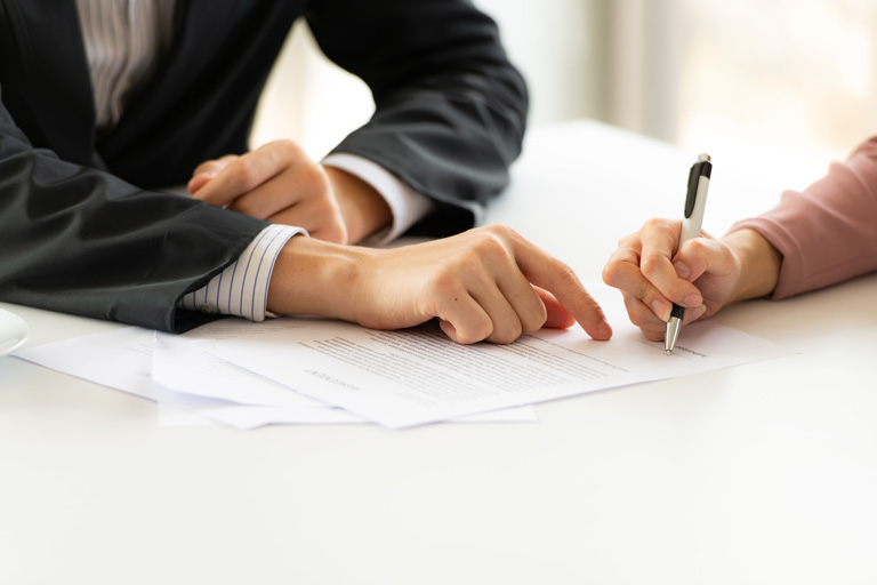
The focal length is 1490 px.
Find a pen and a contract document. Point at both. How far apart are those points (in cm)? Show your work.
Pen: at (689, 232), depth ≈ 96.5 cm
Contract document: at (455, 368), depth ≈ 89.1 cm
Difference in the image plane ≈ 17.4 cm
Depth difference = 96.5 − 89.1 = 7.4 cm
Total distance = √(difference in the image plane² + depth difference²) = √(17.4² + 7.4²) = 18.9 cm
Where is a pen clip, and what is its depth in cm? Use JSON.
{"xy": [696, 182], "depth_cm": 93.6}
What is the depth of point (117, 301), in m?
0.952
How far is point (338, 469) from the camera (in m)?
0.773
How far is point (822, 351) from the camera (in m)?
0.935
